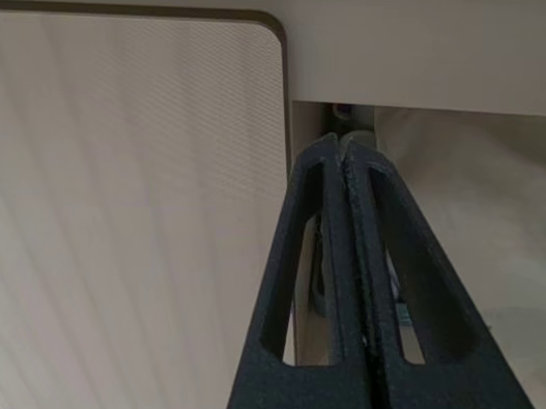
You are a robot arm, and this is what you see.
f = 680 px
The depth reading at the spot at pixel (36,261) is 64.1 cm.
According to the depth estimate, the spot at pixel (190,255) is 59.7 cm from the camera.
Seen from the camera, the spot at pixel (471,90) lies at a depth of 44.7 cm.
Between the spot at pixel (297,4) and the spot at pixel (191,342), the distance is 40.0 cm.
